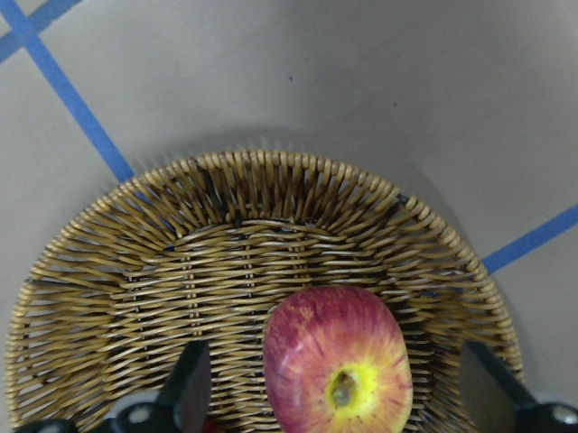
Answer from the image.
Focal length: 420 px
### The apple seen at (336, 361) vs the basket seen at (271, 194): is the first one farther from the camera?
No.

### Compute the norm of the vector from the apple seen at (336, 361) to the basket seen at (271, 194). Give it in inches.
3.3in.

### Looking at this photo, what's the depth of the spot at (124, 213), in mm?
210mm.

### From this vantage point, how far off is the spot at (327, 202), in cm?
21.0cm.

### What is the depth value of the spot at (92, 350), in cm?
23.5cm.

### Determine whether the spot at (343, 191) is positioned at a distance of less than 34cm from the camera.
Yes.

